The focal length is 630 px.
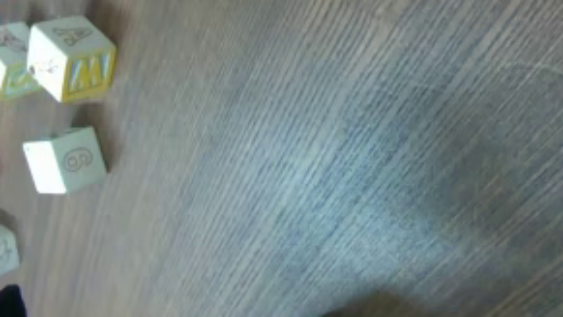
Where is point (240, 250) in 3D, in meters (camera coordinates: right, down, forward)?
(-0.019, 0.045, 0.318)

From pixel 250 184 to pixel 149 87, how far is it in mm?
75

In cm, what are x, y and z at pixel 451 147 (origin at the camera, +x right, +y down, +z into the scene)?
(6.1, -0.4, 22.0)

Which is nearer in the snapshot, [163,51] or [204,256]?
[163,51]

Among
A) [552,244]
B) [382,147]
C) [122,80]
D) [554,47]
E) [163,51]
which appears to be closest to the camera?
[554,47]

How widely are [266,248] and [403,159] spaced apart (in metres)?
0.097

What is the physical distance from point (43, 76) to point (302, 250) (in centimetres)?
15.9

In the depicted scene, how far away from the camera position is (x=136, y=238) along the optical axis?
1.239 ft

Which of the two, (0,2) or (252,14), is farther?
(0,2)

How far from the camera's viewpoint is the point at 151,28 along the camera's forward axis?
0.304 metres

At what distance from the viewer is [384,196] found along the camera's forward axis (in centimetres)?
24.7

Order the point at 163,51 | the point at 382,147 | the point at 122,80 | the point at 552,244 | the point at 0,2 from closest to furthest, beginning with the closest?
the point at 552,244 < the point at 382,147 < the point at 163,51 < the point at 122,80 < the point at 0,2

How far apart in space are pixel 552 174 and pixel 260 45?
5.01 inches

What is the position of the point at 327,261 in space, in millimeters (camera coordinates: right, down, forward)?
(21, 45, 280)

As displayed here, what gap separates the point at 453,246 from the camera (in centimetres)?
23.4

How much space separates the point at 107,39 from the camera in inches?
12.84

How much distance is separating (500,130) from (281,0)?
0.099 metres

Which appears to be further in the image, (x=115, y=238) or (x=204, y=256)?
(x=115, y=238)

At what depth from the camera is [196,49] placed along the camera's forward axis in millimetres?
289

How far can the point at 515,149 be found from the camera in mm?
204

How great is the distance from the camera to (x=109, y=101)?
34.9 cm

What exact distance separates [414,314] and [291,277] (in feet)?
0.213

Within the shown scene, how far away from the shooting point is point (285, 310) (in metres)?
0.311
